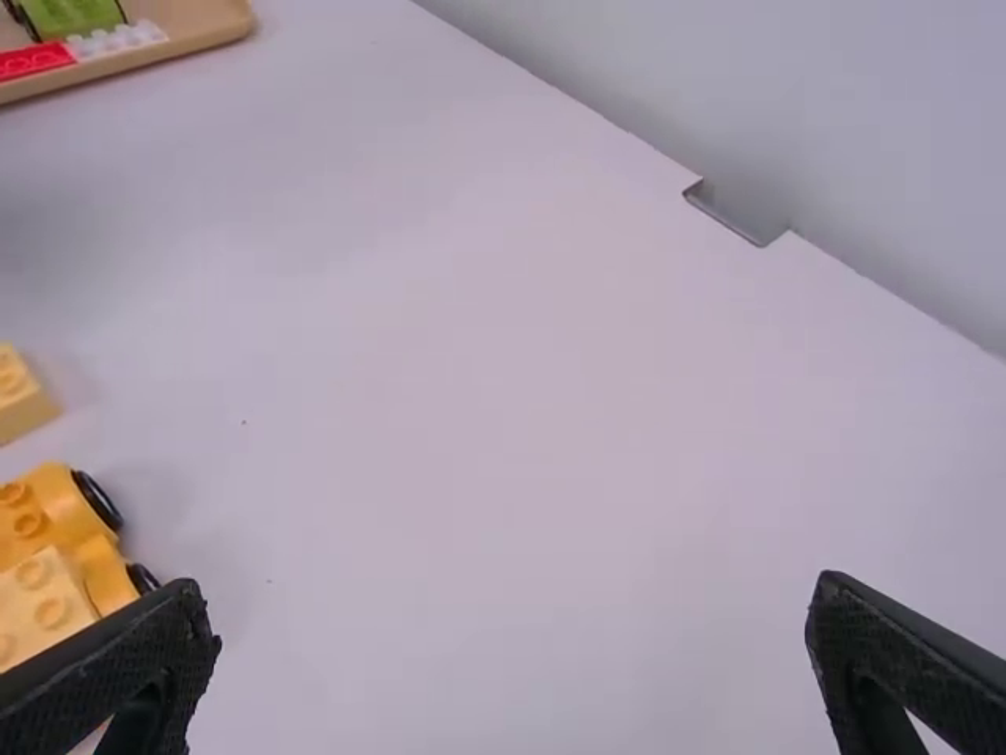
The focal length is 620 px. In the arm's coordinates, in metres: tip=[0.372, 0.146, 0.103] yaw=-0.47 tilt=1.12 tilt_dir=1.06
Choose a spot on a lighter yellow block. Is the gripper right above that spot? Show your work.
Lighter yellow block: pixel (29, 408)
Where the gripper would land: (476, 746)
Gap right in the image ≈ -0.193 m
Gap up in the image ≈ 0.119 m
Image right, in the arm's axes = (cos(yaw), sin(yaw)) = (cos(-0.47), sin(-0.47)) = (0.892, -0.453)
Image up, in the arm's axes = (-sin(yaw), cos(yaw)) = (0.453, 0.892)
Move = gap right × image right + gap up × image up = -0.193 × (0.892, -0.453) + 0.119 × (0.453, 0.892) = (-0.118, 0.194) m
Target = tip + move = (0.372, 0.146) + (-0.118, 0.194) = (0.254, 0.340) m
Length of the move = √((-0.118)² + 0.194²) = 0.227 m
Lined up (within 0.02 m)? 0.227 ≥ 0.02, so no
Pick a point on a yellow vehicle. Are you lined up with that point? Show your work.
Yellow vehicle: pixel (68, 578)
Where the gripper would land: (476, 746)
Gap right in the image ≈ -0.132 m
Gap up in the image ≈ 0.039 m
Image right, in the arm's axes = (cos(yaw), sin(yaw)) = (cos(-0.47), sin(-0.47)) = (0.892, -0.453)
Image up, in the arm's axes = (-sin(yaw), cos(yaw)) = (0.453, 0.892)
Move = gap right × image right + gap up × image up = -0.132 × (0.892, -0.453) + 0.039 × (0.453, 0.892) = (-0.100, 0.095) m
Target = tip + move = (0.372, 0.146) + (-0.100, 0.095) = (0.272, 0.241) m
Length of the move = √((-0.100)² + 0.095²) = 0.138 m
Lined up (within 0.02 m)? 0.138 ≥ 0.02, so no
